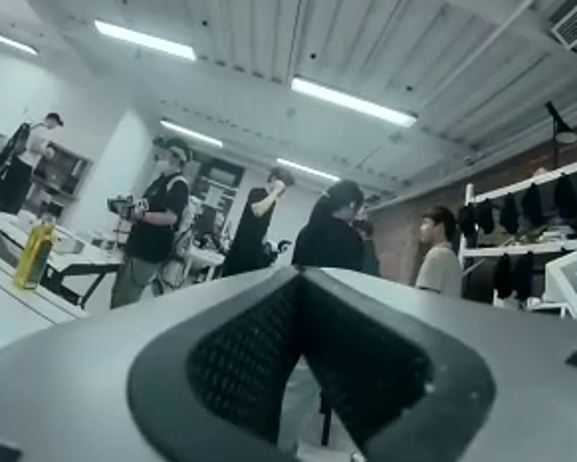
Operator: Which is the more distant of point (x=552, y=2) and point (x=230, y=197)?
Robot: point (x=230, y=197)
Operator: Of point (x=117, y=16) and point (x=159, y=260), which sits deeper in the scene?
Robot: point (x=117, y=16)
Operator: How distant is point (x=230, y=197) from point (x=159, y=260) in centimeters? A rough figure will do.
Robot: 277
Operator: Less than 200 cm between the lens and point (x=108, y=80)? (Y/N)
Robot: N
